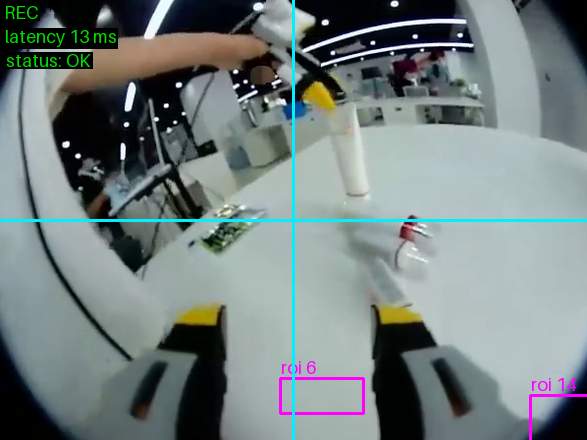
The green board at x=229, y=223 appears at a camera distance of 1.6 feet.
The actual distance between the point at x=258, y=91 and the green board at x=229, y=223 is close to 17.8 feet.
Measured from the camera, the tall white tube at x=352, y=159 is 1.0 feet away.
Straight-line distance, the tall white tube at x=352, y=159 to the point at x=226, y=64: 0.8 feet.
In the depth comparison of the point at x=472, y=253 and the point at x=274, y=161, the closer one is the point at x=472, y=253.
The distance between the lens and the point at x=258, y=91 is 15.2 feet.
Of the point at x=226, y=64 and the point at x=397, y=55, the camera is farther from the point at x=397, y=55.
